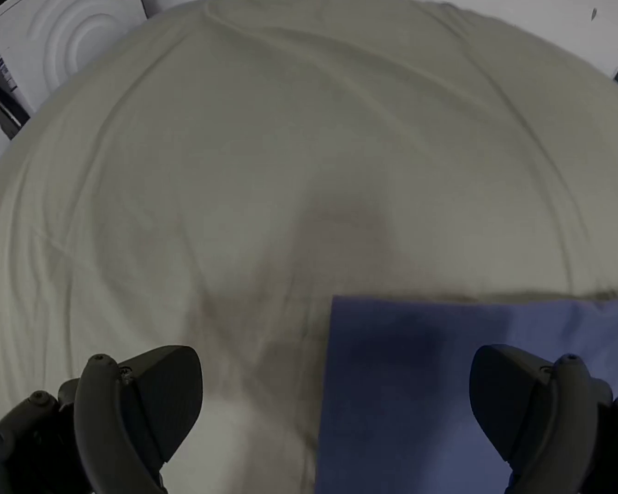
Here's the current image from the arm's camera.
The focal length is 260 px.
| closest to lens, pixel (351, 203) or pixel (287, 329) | pixel (287, 329) |
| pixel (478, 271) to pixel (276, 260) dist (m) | 0.100 |
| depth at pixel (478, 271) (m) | 0.111 |
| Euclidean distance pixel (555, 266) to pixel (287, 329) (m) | 0.149 |
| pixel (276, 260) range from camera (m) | 0.126 |
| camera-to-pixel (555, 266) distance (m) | 0.104 |
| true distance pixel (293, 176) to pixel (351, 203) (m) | 0.037 |
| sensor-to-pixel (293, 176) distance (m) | 0.146 |
